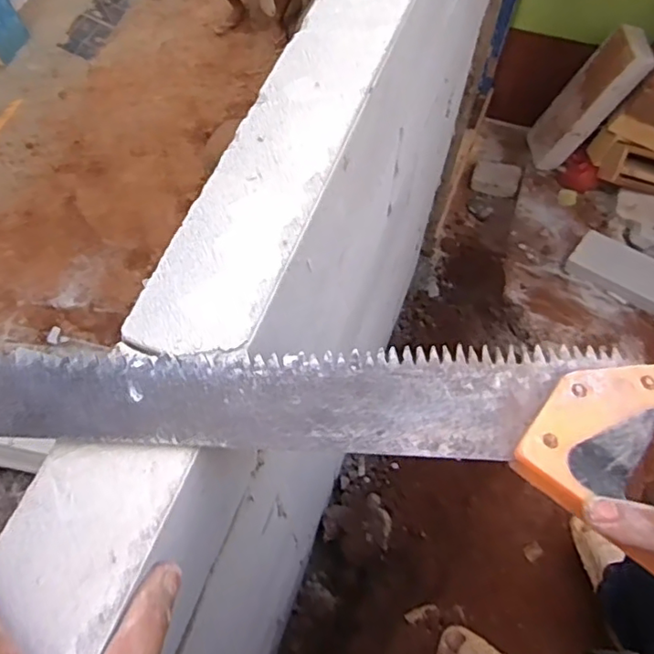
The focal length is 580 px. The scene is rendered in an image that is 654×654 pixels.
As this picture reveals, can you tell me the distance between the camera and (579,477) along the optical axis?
31.2 centimetres

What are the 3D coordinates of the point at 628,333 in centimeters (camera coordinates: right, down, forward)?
(109.8, 2.0, 216.5)

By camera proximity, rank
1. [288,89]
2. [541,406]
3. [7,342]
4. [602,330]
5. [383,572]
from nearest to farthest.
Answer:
[541,406]
[288,89]
[383,572]
[602,330]
[7,342]

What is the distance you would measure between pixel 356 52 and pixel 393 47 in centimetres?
3.6

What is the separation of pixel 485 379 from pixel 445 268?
2260mm

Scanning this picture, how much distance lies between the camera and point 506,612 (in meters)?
1.405

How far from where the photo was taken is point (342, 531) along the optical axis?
183.3 cm

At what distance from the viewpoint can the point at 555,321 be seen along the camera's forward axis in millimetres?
2034

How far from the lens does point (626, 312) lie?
2243mm

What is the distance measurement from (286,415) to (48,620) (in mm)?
149

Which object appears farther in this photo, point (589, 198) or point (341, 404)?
point (589, 198)

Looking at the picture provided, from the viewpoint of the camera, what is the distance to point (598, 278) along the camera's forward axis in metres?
2.336

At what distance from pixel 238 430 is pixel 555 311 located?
1.999 meters

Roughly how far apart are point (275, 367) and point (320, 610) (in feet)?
5.763

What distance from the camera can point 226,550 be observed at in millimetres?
496

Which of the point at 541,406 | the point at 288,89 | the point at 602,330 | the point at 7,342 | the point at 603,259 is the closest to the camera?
the point at 541,406

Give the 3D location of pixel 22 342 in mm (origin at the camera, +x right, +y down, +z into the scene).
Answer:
(-1382, 65, 2605)

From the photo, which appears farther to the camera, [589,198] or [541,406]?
[589,198]

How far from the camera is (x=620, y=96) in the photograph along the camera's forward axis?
2282 millimetres

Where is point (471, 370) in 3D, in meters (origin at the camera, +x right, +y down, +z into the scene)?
(0.085, 0.025, 0.348)

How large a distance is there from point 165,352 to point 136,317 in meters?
0.030

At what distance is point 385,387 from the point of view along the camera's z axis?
0.339m

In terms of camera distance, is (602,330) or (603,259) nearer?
(602,330)
